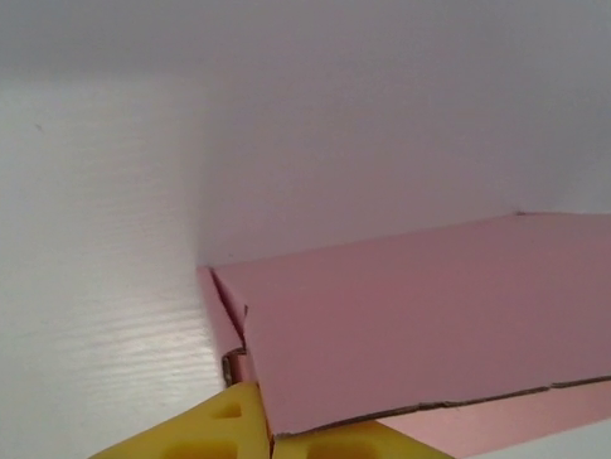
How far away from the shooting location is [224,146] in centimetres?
18.9

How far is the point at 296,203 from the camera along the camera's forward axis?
0.205 metres

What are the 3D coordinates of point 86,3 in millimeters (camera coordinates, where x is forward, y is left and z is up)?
(160, 74, 76)

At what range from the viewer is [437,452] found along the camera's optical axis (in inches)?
2.70

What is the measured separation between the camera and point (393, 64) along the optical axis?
0.668 feet

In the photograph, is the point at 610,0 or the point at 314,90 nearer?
the point at 314,90

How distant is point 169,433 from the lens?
0.071 metres

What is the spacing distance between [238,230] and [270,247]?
16mm

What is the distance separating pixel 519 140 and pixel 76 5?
7.63 inches

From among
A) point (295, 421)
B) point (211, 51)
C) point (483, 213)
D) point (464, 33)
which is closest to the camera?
point (295, 421)

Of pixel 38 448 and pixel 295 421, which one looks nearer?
pixel 295 421

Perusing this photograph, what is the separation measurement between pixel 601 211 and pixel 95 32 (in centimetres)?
25.1

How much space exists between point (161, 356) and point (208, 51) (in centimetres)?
12.2

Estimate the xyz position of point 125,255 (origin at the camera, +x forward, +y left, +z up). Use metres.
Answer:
(0.186, 0.070, -0.010)

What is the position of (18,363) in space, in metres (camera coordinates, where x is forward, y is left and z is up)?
(0.182, 0.111, -0.052)

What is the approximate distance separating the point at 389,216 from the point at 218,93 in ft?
0.299

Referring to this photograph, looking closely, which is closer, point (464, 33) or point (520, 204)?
point (464, 33)

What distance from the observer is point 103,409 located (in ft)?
0.646

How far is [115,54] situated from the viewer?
16.8 cm

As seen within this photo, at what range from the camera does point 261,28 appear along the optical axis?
18.2cm

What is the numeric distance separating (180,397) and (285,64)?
14.3cm

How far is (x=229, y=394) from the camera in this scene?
0.085 metres

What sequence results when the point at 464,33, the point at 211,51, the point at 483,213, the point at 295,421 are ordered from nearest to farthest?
the point at 295,421
the point at 211,51
the point at 464,33
the point at 483,213
